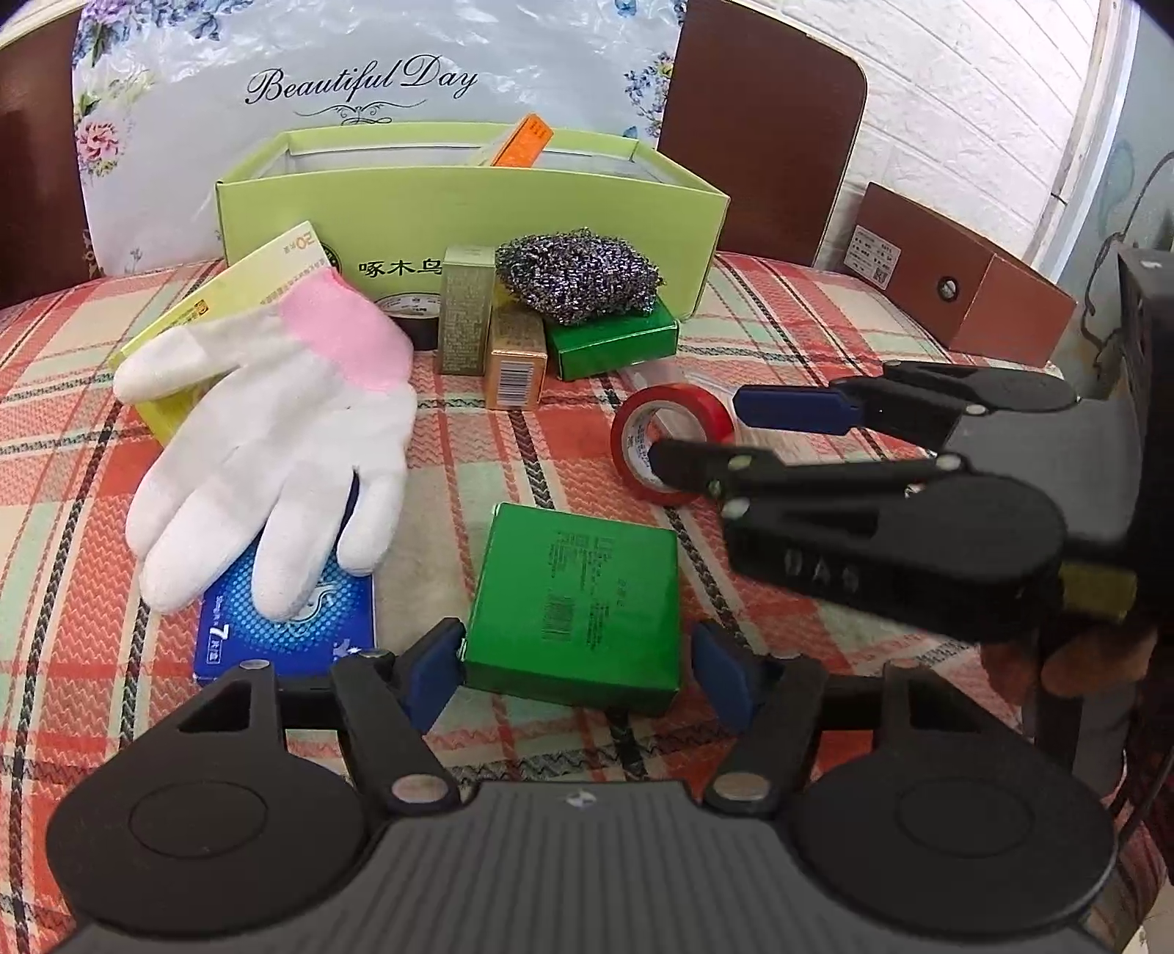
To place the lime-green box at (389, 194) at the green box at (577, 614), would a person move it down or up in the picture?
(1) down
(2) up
(1) down
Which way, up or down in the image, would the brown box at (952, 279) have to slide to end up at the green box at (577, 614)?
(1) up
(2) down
(2) down
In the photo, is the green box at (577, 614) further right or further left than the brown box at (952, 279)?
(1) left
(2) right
(1) left
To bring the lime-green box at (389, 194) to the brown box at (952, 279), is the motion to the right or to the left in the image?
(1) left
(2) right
(2) right
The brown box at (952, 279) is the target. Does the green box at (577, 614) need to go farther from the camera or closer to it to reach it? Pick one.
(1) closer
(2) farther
(2) farther
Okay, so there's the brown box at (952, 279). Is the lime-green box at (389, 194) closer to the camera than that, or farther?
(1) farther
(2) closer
(2) closer
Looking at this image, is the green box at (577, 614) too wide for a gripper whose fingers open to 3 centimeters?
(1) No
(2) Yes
(2) Yes
